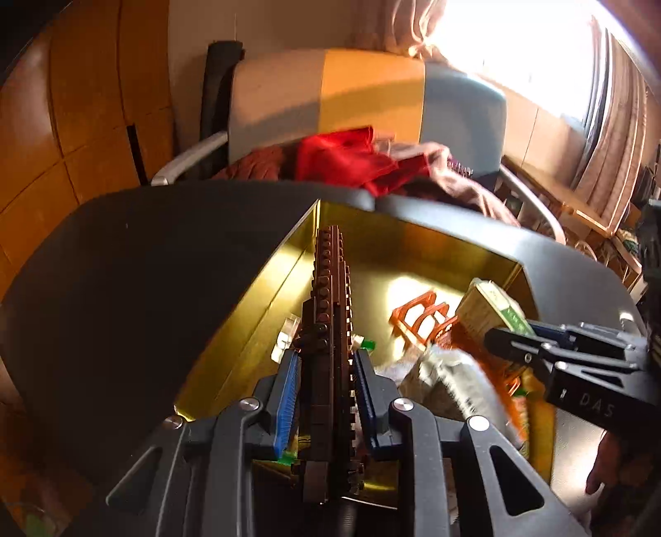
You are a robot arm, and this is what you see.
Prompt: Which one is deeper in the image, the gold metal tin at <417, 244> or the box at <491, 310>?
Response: The gold metal tin.

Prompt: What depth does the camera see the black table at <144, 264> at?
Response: 11.8 in.

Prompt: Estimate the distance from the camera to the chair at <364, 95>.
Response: 28.3 in.

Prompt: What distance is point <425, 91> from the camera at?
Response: 26.5 in.

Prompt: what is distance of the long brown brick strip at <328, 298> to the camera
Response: 5.1 in.

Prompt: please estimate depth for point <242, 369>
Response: 7.9 in.

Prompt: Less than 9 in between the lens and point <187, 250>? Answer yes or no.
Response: No.

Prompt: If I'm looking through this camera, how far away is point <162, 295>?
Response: 10.4 in.

